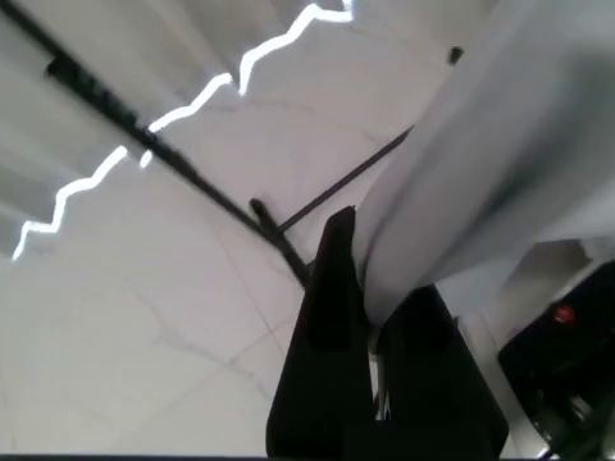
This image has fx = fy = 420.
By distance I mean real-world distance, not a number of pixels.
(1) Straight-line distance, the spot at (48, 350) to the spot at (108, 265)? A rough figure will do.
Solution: 0.3 metres
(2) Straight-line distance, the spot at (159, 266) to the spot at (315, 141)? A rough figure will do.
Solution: 0.6 metres
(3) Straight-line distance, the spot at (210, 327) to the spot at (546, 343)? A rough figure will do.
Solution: 0.8 metres
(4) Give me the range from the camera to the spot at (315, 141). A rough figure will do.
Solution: 1.2 metres
